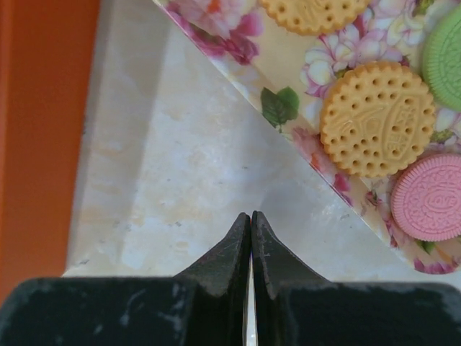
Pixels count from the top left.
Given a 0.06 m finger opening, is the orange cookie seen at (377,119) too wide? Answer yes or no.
no
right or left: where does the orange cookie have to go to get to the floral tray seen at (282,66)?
left
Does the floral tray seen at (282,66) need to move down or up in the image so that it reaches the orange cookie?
down
